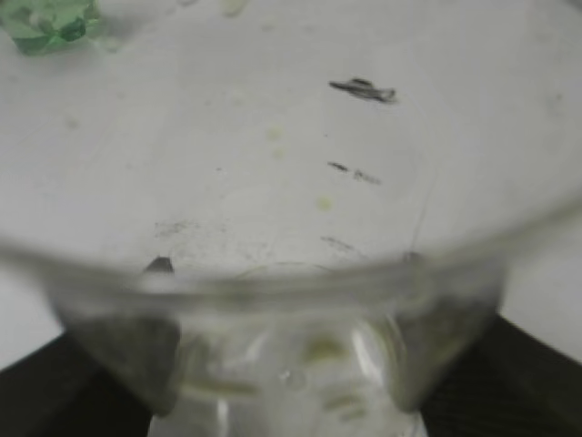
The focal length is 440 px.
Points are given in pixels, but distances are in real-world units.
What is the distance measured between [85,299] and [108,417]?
0.074 meters

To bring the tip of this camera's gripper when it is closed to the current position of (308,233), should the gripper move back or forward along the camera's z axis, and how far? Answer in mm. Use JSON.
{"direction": "forward", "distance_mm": 21}

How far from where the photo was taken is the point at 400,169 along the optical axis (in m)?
0.157

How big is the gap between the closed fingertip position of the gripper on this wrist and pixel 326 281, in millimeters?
15

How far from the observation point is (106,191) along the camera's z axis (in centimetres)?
16.9

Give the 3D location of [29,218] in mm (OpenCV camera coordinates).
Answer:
(-96, 6, 164)

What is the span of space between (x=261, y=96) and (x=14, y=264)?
0.115 meters

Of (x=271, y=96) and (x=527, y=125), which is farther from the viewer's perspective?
(x=271, y=96)

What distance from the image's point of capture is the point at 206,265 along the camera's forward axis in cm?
13.9

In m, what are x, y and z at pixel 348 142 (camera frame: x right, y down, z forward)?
(0.021, -0.023, 0.170)

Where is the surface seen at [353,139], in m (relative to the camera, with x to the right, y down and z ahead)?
(0.023, -0.024, 0.171)

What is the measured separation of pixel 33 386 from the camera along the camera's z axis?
0.216 feet

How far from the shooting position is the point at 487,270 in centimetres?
12.6

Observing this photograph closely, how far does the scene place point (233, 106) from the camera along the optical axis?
0.198 meters

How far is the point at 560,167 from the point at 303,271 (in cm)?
9.2

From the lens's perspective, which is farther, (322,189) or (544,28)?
(544,28)

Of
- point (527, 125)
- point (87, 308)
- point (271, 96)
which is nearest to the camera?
point (87, 308)

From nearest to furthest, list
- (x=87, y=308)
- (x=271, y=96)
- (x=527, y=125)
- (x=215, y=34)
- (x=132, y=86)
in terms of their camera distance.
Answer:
(x=87, y=308) → (x=527, y=125) → (x=271, y=96) → (x=132, y=86) → (x=215, y=34)

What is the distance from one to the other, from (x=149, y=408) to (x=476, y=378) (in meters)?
0.066

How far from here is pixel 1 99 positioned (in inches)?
8.99

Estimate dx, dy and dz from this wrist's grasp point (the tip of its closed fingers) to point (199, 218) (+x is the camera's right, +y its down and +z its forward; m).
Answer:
(-0.031, -0.020, 0.032)

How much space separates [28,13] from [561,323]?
29.4cm

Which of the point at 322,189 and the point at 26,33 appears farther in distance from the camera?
the point at 26,33

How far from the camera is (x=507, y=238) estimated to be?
13.2cm

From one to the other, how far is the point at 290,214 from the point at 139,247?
5.1cm

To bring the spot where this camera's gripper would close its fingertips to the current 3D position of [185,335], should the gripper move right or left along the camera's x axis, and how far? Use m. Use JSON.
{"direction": "left", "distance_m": 0.028}

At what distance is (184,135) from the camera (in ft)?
0.615
